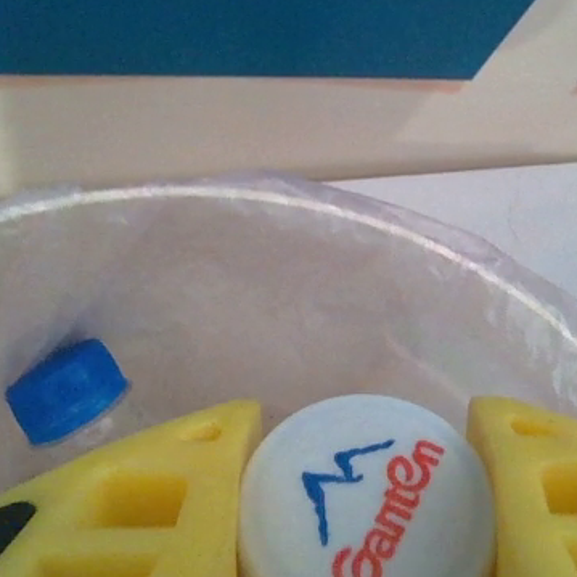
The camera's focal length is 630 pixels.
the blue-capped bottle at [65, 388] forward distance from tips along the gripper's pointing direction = 0.069 meters
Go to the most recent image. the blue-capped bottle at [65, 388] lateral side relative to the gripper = left
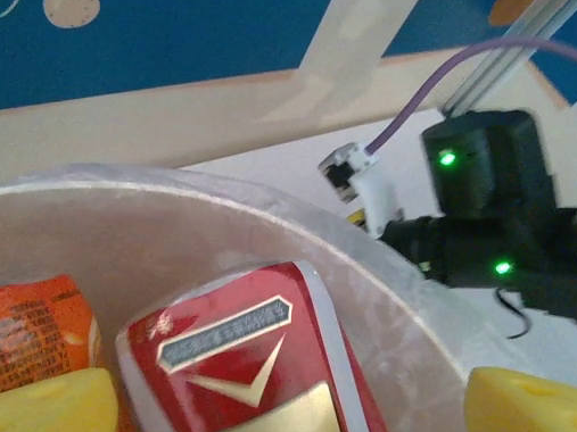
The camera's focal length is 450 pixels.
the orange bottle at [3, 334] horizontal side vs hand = left
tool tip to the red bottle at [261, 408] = 0.025 meters
